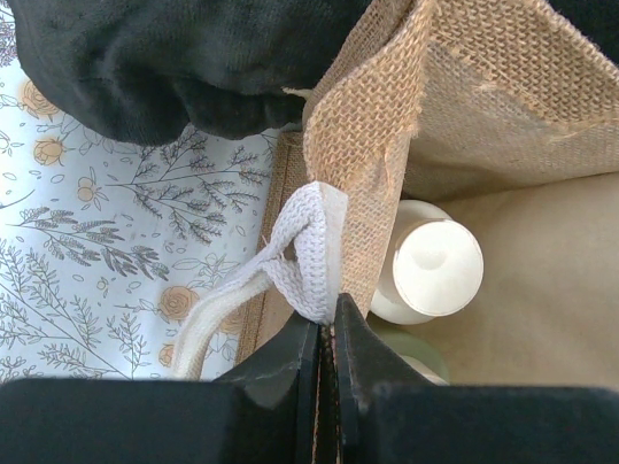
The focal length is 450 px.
depth from camera for point (533, 280)
I need it in mm. Tell me briefly.
230 millimetres from the camera.
Camera distance of point (121, 368) (mm)? Tell me briefly.
336 millimetres, roughly.
I want the one farther from the camera, point (507, 355) or point (610, 78). Tell me briefly.
It's point (507, 355).
Please report the distance between the lens and point (133, 237). I need it in mm. Tell me briefly.
About 339 millimetres.
